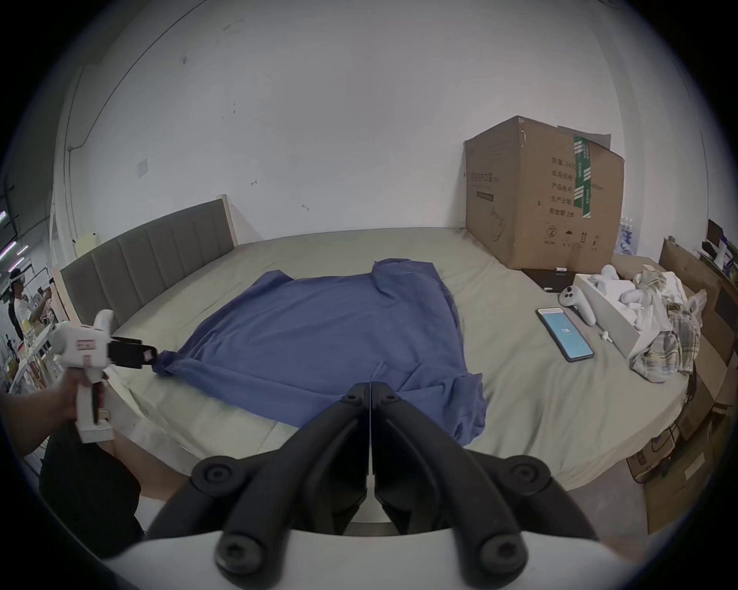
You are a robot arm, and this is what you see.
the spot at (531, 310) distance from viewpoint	0.419 m
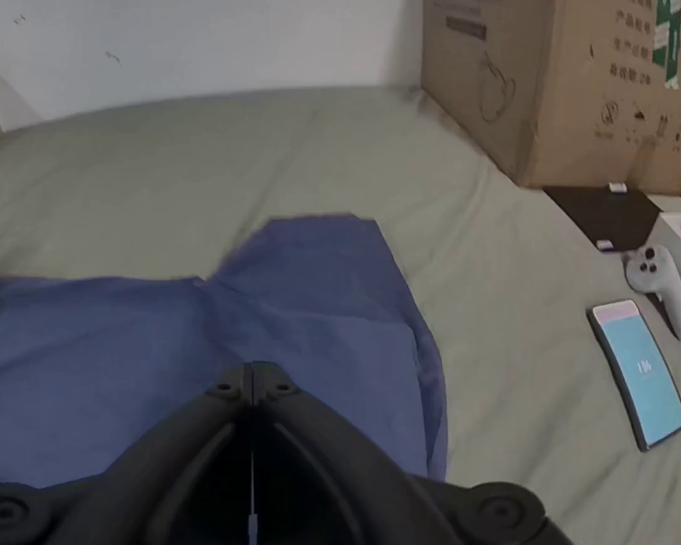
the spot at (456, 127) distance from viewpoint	0.704 m
